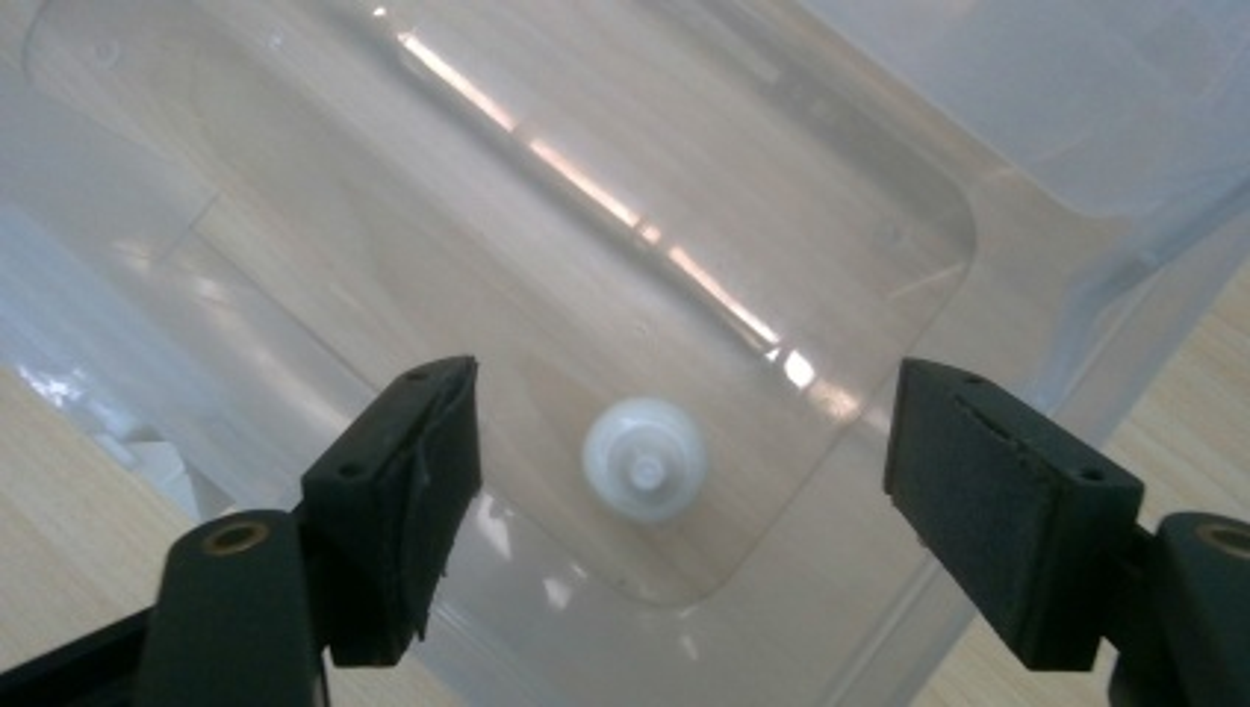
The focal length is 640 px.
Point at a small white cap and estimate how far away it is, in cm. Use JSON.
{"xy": [644, 455], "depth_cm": 20.7}
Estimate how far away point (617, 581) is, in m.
0.203
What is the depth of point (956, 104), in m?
0.216
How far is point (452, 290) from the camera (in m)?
0.213
